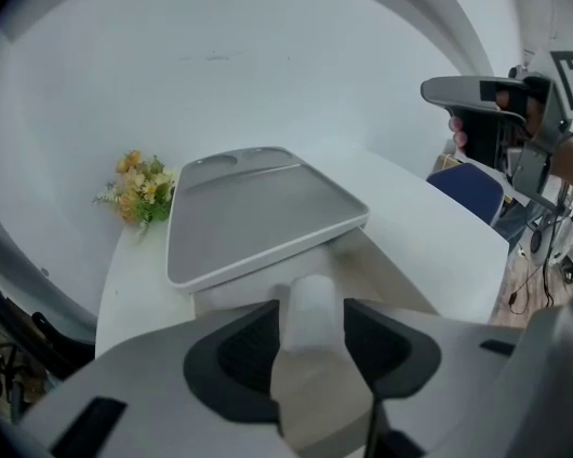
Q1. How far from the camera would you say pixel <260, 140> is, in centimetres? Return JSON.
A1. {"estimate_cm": 42.9}

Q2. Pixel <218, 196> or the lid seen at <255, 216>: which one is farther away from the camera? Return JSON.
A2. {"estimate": "pixel <218, 196>"}

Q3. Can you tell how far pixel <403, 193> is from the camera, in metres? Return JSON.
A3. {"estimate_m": 0.344}

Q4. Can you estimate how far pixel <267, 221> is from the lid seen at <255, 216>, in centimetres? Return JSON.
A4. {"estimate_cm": 1.5}

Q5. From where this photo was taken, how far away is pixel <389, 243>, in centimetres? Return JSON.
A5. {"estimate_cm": 23.6}

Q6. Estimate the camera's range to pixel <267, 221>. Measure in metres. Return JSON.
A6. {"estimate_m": 0.156}

